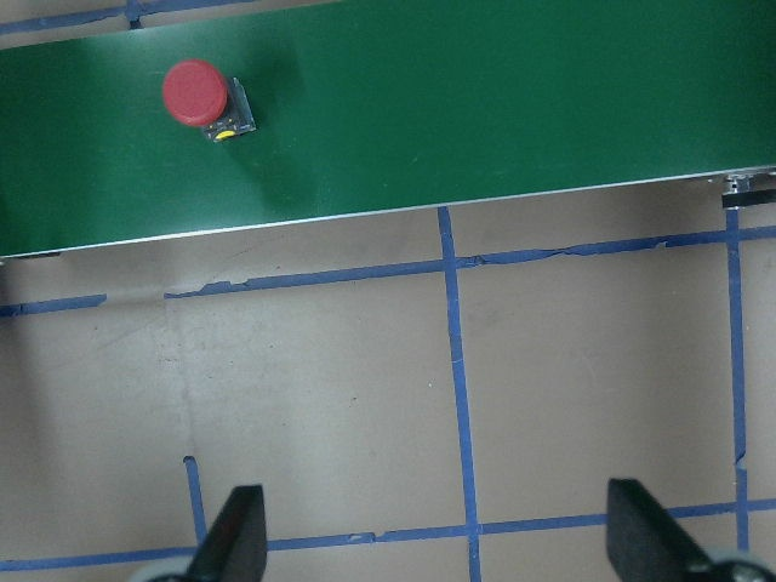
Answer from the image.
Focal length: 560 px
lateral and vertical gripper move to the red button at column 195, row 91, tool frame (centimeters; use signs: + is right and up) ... (-13.5, 16.1)
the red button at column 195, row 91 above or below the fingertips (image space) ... above
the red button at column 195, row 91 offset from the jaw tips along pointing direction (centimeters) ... 21.3
